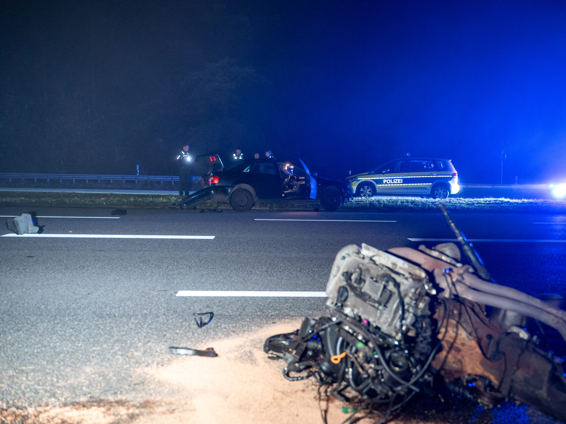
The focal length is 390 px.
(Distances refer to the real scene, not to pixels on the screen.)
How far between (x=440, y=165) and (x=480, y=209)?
15.0 feet

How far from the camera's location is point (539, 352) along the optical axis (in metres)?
2.52

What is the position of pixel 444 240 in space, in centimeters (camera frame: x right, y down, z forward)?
(303, 54, 726)

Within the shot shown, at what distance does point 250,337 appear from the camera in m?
3.51

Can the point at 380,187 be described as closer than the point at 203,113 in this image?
Yes

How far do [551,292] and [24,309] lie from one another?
5.82 m

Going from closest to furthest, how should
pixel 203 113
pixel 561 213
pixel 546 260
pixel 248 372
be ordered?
1. pixel 248 372
2. pixel 546 260
3. pixel 561 213
4. pixel 203 113

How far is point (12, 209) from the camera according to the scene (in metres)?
11.0

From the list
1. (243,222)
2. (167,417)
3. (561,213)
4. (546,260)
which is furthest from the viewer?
(561,213)

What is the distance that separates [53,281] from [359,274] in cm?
403

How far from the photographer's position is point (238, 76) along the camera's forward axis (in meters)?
30.5

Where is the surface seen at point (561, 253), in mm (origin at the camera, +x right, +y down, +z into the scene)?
(4601, 690, 6349)

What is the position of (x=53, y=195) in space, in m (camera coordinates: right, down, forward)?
(-8.26, -0.59, 14.21)

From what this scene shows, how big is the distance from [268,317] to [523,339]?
2.20 m

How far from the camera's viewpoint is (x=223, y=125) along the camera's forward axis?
31.2 meters

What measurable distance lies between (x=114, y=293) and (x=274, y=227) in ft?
14.8

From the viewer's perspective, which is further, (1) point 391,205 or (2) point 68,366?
(1) point 391,205

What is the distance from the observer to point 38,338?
344 cm

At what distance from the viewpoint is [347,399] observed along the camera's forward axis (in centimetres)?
261

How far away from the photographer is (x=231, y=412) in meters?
2.53

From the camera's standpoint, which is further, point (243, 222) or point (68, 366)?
point (243, 222)

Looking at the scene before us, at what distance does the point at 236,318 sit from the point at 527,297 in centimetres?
252

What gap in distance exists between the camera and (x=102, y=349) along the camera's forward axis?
326 cm
